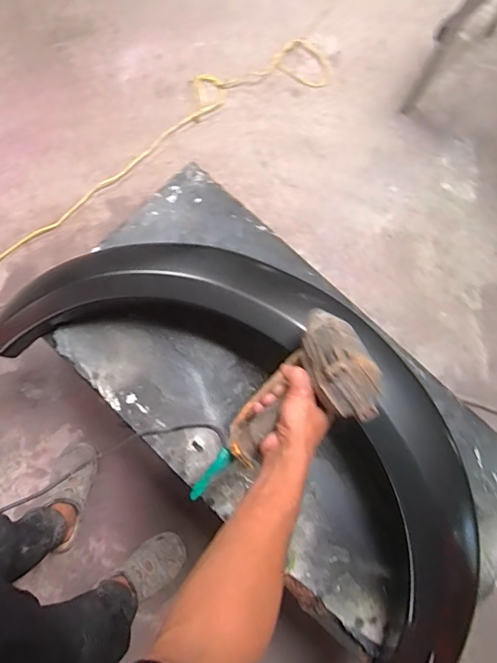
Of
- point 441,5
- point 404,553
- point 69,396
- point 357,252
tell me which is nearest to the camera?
point 404,553

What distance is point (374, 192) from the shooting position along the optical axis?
145.0cm

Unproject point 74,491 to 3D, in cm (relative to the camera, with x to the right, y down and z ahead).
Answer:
(-43.1, 39.6, 114.0)

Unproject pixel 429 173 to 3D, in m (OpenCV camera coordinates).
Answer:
(0.542, -0.473, 1.474)

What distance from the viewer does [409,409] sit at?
3.021 feet

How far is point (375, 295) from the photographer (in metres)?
1.398

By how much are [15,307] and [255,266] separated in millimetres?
475

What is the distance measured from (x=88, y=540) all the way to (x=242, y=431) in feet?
2.783

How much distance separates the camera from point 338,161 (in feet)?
4.816

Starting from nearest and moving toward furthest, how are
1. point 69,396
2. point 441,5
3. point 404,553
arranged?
point 404,553 → point 69,396 → point 441,5

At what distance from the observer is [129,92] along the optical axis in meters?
1.503

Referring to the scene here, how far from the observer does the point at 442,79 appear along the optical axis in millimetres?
1557

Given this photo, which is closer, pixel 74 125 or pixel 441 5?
pixel 74 125

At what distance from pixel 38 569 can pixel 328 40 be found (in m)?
1.779

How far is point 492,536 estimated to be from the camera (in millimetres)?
868

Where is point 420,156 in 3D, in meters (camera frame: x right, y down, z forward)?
(0.519, -0.527, 1.485)

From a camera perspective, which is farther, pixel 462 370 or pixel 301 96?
pixel 301 96

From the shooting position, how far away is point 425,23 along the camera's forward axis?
161.8 centimetres

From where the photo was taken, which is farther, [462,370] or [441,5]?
[441,5]

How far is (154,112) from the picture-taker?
1.493 m

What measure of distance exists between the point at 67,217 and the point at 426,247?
106.2 centimetres

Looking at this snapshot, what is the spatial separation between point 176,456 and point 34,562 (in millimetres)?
400

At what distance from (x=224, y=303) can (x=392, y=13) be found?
1.378m
